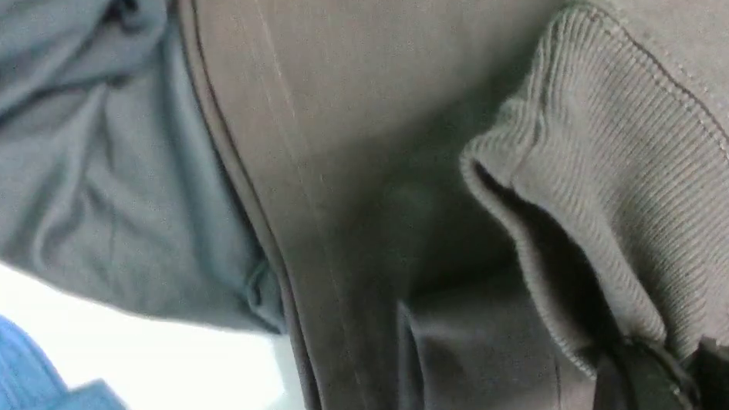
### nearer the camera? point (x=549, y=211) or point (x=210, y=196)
Point (x=549, y=211) is closest.

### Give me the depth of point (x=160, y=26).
0.196 m or so.

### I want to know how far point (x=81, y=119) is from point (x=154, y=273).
It's about 0.050 m.

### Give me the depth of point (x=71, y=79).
Roughly 0.200 m.

